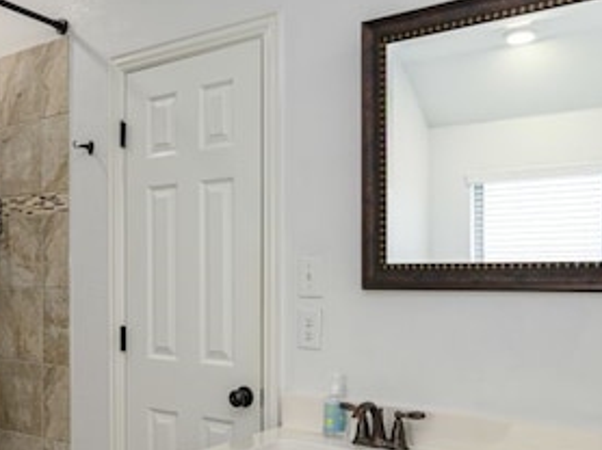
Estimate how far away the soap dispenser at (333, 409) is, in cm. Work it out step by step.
Opposite edges: (336, 374), (334, 437)
True size ≈ 18.1 cm
Size in the image = √((336 − 334)² + (437 − 374)²) = 63 px
Focal length ≈ 650 px
Distance = focal length × true size / size in the image = 650 × 18.1 / 63 = 186.7 cm
